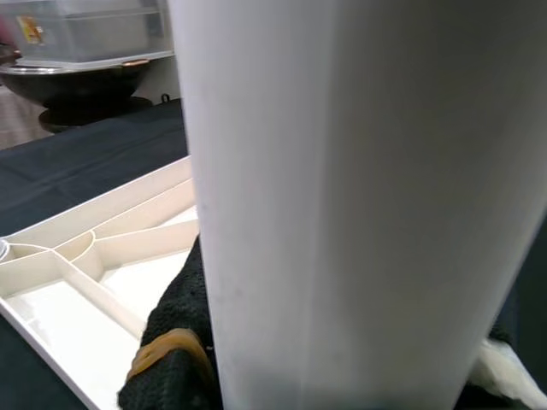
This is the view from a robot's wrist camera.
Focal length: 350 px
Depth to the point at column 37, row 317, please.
The camera is 0.205 meters from the point at column 37, row 317.

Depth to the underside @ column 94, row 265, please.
The camera is 0.236 meters from the underside @ column 94, row 265.

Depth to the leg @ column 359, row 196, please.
The camera is 0.053 meters from the leg @ column 359, row 196.

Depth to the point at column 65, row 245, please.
The camera is 0.237 meters from the point at column 65, row 245.

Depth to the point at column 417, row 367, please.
The camera is 0.062 meters from the point at column 417, row 367.

